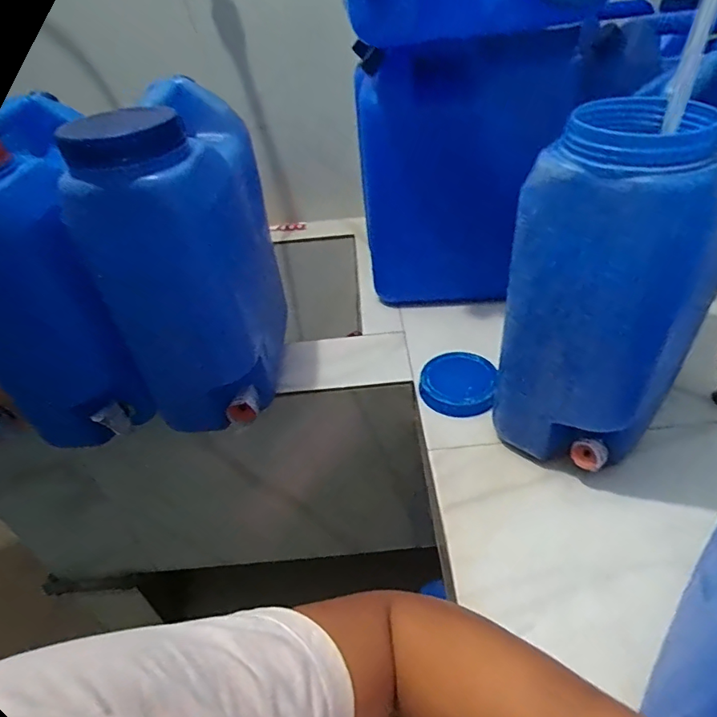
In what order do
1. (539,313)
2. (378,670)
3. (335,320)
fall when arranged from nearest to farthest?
(378,670) < (539,313) < (335,320)

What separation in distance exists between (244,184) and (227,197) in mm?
98

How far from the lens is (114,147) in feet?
1.51

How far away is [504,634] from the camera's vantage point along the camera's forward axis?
0.28m

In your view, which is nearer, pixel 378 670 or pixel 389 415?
pixel 378 670

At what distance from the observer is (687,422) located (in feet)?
2.25

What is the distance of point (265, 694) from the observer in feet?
0.71

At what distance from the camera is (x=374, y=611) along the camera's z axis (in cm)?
29.9

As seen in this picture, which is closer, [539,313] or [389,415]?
[539,313]

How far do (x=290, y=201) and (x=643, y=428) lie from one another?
1.10 m

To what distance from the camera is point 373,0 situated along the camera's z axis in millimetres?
601

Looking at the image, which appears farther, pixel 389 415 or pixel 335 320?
pixel 335 320

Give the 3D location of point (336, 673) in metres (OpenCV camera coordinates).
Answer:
(-0.011, 0.158, 0.247)

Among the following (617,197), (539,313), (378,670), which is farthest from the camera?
(539,313)

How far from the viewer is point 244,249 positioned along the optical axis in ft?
2.23

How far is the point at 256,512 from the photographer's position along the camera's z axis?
0.99 metres

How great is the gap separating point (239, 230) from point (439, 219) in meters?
0.41

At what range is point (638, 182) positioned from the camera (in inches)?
15.30

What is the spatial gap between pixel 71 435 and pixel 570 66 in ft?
2.98

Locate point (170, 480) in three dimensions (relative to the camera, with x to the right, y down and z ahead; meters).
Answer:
(-0.329, 0.214, 0.863)

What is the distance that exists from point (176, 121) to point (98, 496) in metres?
0.67

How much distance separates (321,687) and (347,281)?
120.2 centimetres

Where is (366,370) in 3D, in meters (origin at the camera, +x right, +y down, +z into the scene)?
(0.013, 0.020, 0.833)
